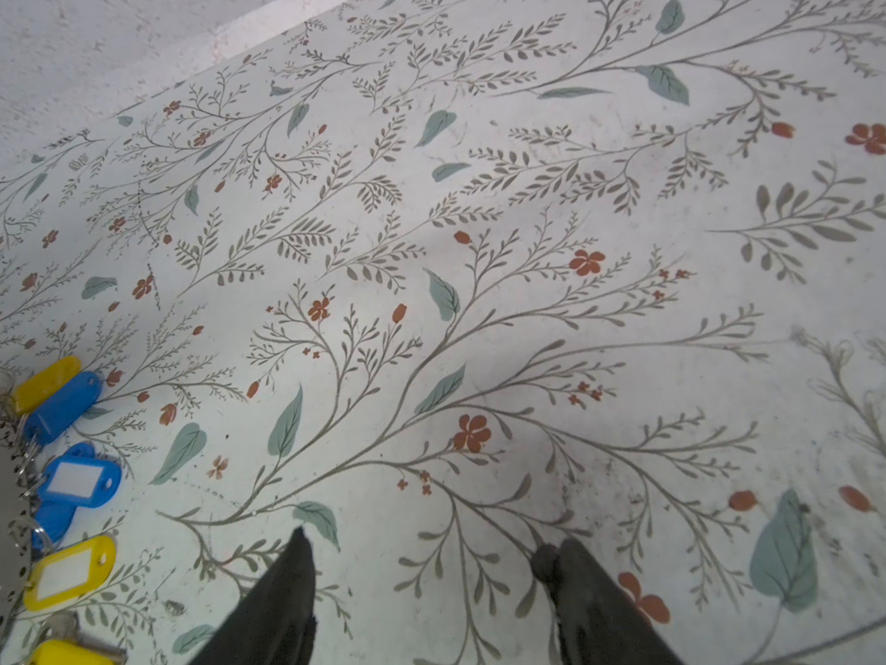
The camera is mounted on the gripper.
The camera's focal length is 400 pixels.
From the point of view of a person staring straight into this camera, is the blue key tag at x=77, y=396 toward their right or left?
right

Would the yellow key tag at x=69, y=573 sit on the right once the photo is rotated through 180 degrees?
yes

If the goal is to get the yellow key tag at x=69, y=573 farther from the photo's vertical midline, should I tap its right or left side?
right

In a top-to-bottom list of what's in the photo, would the yellow key tag at x=69, y=573 be placed after the blue key tag at x=77, y=396?
yes

Sorting by position in the frame with the lowest in the image listed first, which of the blue key tag at x=77, y=396 or the yellow key tag at x=69, y=573 comes first?
the yellow key tag

